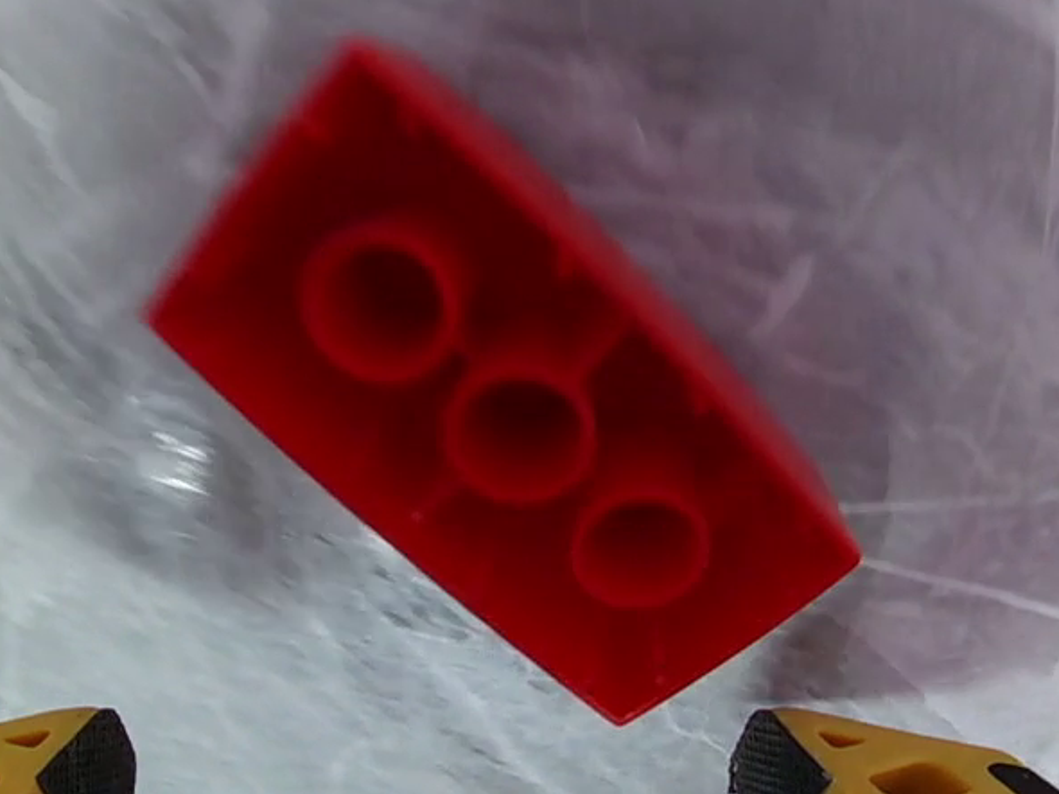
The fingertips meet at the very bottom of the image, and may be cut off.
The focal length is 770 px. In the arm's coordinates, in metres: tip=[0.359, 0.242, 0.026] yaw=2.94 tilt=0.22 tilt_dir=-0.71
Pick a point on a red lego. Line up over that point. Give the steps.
Red lego: at (496, 410)
Going straight down, the gripper lands at: (466, 681)
Offset right in the picture ≈ 0.005 m
Offset up in the picture ≈ 0.052 m
Picture right, in the arm's axes = (cos(yaw), sin(yaw)) = (cos(2.94), sin(2.94)) = (-0.980, 0.200)
Picture up, in the arm's axes = (-sin(yaw), cos(yaw)) = (-0.200, -0.980)
Move = offset right × picture right + offset up × picture up = 0.005 × (-0.980, 0.200) + 0.052 × (-0.200, -0.980) = (-0.015, -0.050) m
Target = tip + move = (0.359, 0.242) + (-0.015, -0.050) = (0.344, 0.192) m
Distance to move = √((-0.015)² + (-0.050)²) = 0.052 m
Already lined up (within 0.02 m)? 0.052 ≥ 0.02, so no
